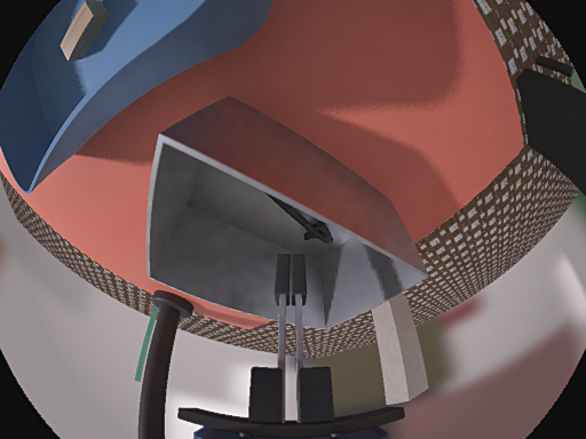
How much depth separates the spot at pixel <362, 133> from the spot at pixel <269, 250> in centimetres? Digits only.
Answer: 6.4
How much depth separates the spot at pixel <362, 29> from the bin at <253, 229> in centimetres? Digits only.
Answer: 11.0
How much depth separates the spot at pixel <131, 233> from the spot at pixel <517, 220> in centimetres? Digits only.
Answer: 102.7
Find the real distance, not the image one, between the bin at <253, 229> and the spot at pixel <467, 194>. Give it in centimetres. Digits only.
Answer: 23.5
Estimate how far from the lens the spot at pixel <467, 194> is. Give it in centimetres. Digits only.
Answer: 15.9
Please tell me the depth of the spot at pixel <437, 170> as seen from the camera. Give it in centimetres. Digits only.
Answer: 14.4
